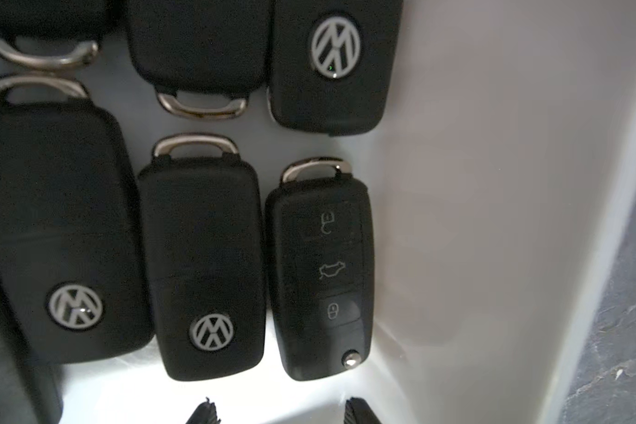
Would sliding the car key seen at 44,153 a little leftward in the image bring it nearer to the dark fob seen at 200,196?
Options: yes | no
no
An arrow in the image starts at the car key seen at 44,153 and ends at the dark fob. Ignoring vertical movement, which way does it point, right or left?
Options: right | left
right
